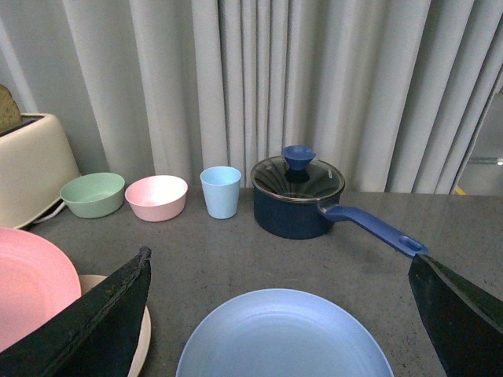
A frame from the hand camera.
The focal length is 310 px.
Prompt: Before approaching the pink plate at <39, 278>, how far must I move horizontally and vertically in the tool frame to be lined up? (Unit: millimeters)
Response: 279 millimeters to the left, 223 millimeters down.

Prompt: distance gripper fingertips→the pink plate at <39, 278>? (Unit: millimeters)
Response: 414 millimeters.

